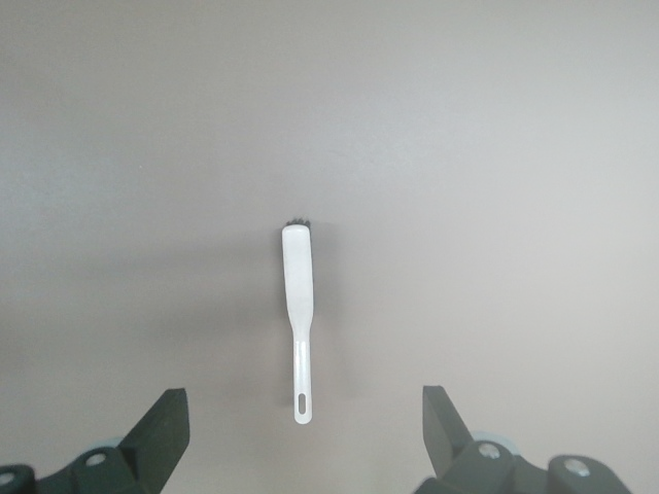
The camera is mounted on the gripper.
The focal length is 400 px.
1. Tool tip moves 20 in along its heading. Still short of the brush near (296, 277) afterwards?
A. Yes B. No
B
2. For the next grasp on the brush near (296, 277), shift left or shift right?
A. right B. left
B
